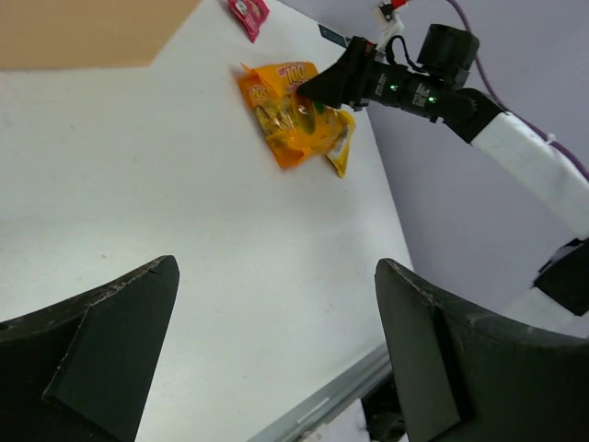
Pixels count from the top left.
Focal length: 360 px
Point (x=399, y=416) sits 61.5 centimetres from the camera.
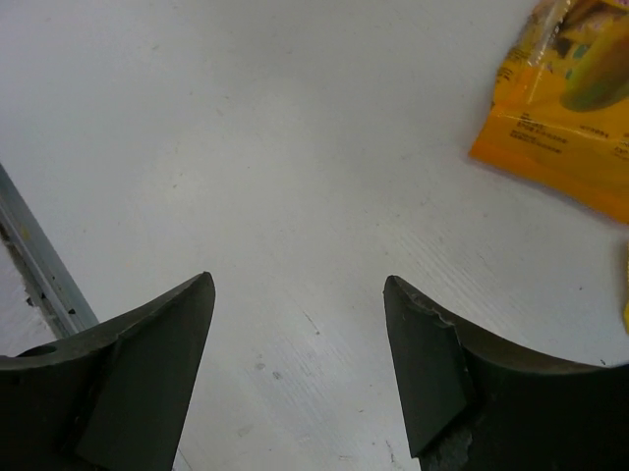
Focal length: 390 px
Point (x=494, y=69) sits 30.3 centimetres from the camera.
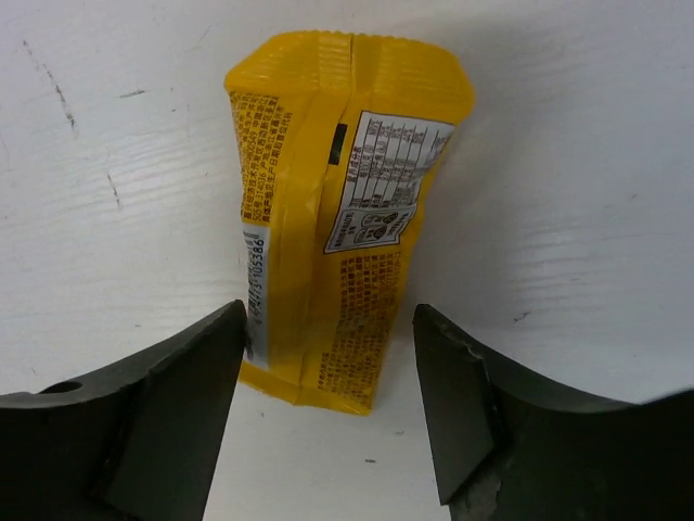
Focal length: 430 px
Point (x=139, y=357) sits 9.4 centimetres from the camera.
